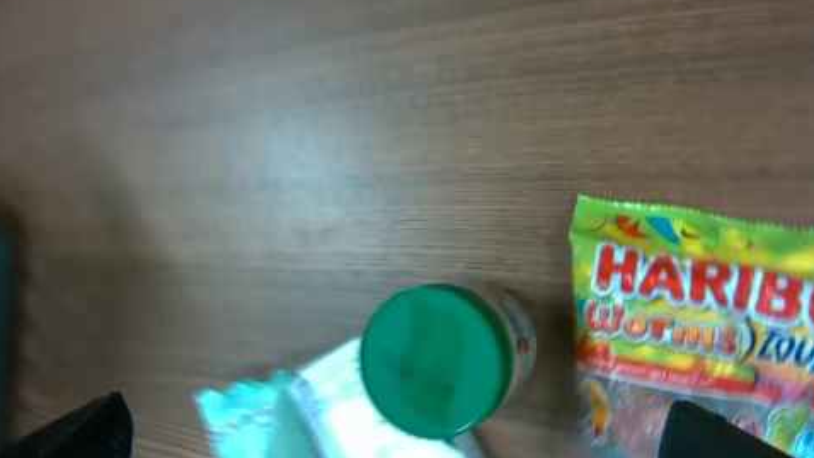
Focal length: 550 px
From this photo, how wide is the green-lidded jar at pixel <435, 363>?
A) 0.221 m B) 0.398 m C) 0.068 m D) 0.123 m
C) 0.068 m

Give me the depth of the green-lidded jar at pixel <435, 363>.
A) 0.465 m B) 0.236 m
B) 0.236 m

